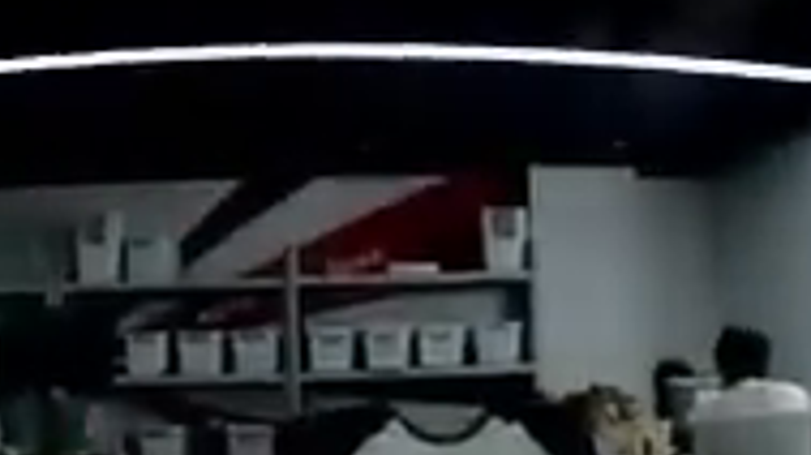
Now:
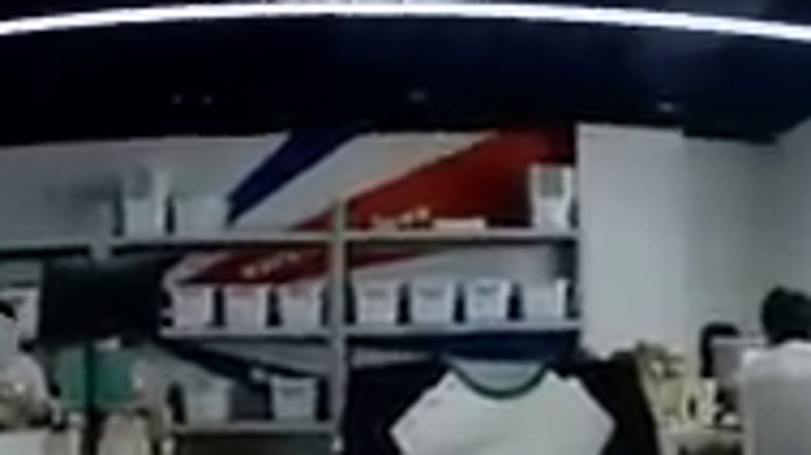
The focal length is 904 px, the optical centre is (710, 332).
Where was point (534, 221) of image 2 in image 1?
[487, 263]
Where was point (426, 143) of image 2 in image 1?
[379, 187]
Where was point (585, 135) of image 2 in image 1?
[537, 176]
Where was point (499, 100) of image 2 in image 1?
[451, 143]
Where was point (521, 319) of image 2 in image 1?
[476, 363]
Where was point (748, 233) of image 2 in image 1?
[701, 272]
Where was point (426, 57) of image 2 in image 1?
[378, 100]
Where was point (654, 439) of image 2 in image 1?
out of view
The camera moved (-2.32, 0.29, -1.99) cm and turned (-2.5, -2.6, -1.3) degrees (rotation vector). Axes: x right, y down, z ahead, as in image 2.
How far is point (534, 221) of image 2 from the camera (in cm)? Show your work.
Match in image 1: (487, 263)
Lens distortion: small
Without the rotation = (487, 263) rotated by (2.5, 2.6, 1.3) degrees = (531, 219)
Shift in x = 531 - 534 = -3 px, too small to triangulate
Depth by eye ≈ 542.8 cm
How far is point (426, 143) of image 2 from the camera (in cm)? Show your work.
Match in image 1: (379, 187)
Lens distortion: too large to triangulate
Depth by eye ≈ 537.6 cm
